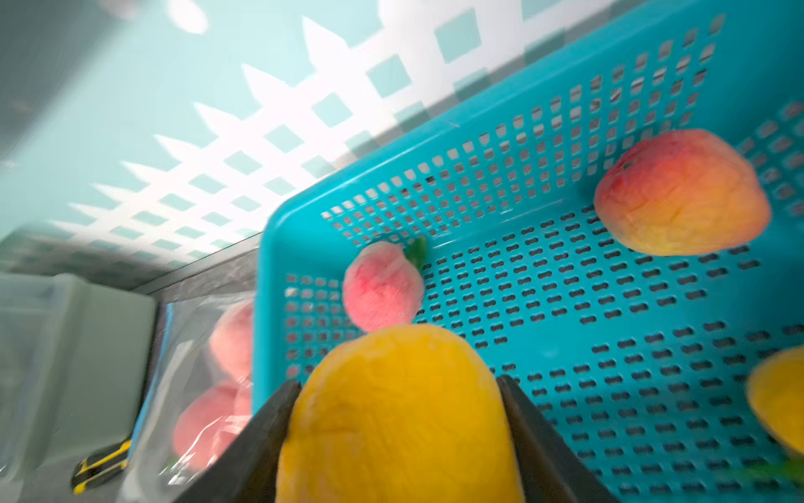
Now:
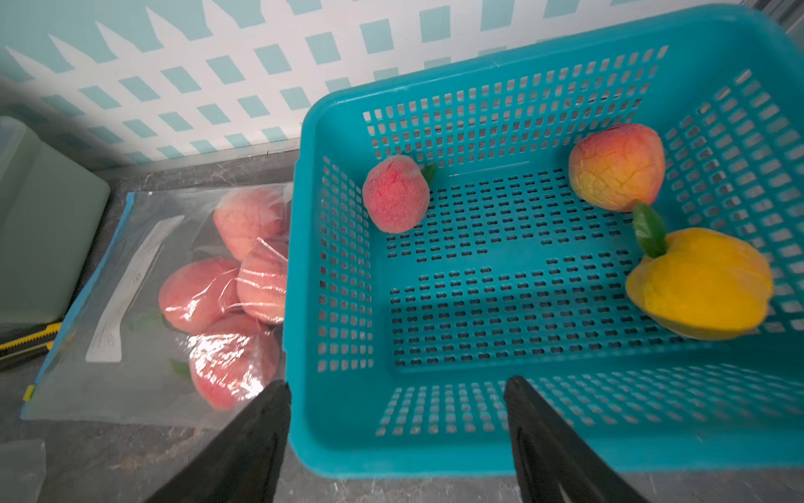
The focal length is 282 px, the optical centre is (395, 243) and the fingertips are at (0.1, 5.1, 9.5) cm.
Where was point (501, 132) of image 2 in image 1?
[495, 185]
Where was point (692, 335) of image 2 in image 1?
out of view
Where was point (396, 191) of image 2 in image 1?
[370, 302]
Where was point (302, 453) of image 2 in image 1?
out of view
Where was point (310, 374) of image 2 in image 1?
out of view
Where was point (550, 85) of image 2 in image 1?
[542, 121]
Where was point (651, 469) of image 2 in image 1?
out of view
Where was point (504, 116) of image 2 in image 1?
[491, 170]
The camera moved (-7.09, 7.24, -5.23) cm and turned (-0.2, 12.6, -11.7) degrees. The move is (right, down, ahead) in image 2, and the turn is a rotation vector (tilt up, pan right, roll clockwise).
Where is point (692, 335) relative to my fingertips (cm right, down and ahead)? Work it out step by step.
Same point in image 1: out of view, so can't triangulate
Depth by eye ≈ 19.9 cm
Right of the camera ≈ 21.0 cm
Down from the camera ≈ 6.1 cm
Offset = (right, down, depth) - fingertips = (21.0, 6.1, 19.9) - (0.1, 5.1, 9.5) = (20.9, 1.0, 10.4) cm
Between the fingers? no
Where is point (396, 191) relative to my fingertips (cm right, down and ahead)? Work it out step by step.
Same point in image 1: (370, 302)
Lens distortion: small
Corrected for the turn = (370, 302) rotated by (0.2, -12.6, 11.7) degrees = (293, 291)
Parallax in x = 293 - 396 = -103 px
Pixels from centre = 293 - 395 = -102 px
Depth = (focal length × move right - pixels from centre × move ahead) / parallax = (282 × (-7.09) - (-102) × (-5.23)) / (-103) = (-1999.38 - 533.46) / (-103) = -2532.84 / (-103) = 24.6 cm
Right of the camera ≈ 0.0 cm
Down from the camera ≈ -4.2 cm
Offset = (right, down, depth) - fingertips = (0.0, -4.2, 24.6) - (0.1, 5.1, 9.5) = (-0.1, -9.3, 15.1) cm
Between the fingers? no
